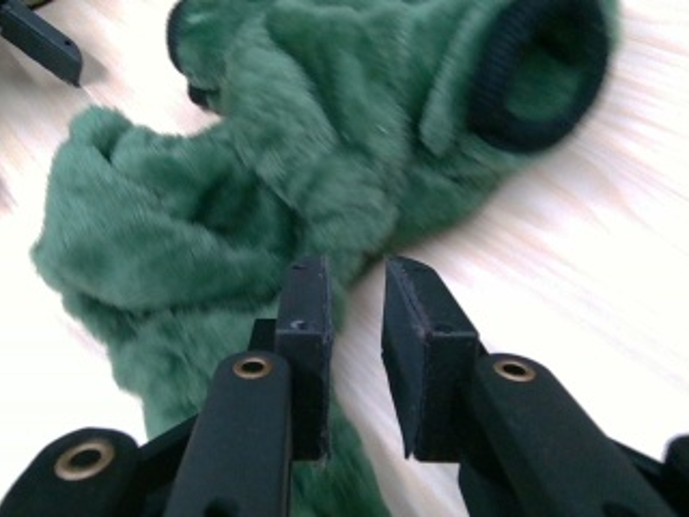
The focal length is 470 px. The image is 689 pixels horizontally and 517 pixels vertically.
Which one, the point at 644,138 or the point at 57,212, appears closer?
the point at 57,212

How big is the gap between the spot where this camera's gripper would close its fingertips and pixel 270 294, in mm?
40

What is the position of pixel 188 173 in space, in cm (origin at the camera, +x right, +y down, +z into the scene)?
(-4.6, -2.5, 13.5)

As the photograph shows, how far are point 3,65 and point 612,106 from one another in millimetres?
316

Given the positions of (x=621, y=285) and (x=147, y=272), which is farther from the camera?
(x=621, y=285)

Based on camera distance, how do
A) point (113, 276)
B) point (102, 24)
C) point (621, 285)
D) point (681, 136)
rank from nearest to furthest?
point (113, 276) < point (621, 285) < point (681, 136) < point (102, 24)

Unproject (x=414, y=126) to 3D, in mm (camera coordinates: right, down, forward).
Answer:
(22, -42, 152)

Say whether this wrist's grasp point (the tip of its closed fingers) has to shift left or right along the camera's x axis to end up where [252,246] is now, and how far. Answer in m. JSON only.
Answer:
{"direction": "left", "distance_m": 0.029}

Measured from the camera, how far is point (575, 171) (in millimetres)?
187

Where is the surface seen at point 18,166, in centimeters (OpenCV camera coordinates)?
(-15.5, -4.4, 21.0)

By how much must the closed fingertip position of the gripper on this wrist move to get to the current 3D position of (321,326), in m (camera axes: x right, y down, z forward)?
(-0.004, 0.004, -0.037)

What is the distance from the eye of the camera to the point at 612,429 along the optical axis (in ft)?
0.454

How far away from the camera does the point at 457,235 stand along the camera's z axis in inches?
6.88

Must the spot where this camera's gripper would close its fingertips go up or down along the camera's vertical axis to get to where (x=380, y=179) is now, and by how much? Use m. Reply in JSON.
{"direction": "up", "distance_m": 0.031}

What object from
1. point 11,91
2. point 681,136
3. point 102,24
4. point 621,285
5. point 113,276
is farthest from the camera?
point 102,24

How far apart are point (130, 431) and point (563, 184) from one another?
0.177 m

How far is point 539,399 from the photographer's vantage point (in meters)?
0.065

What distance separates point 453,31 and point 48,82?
0.719 ft

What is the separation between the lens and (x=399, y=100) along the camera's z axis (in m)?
0.148

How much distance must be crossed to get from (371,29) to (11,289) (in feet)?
0.544

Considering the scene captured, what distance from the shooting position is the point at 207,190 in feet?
0.456

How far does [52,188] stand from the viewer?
5.17 inches

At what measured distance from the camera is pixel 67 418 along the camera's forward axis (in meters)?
0.147

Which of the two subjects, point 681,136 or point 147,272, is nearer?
point 147,272

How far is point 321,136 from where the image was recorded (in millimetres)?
145

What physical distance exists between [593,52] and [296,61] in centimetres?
9.1
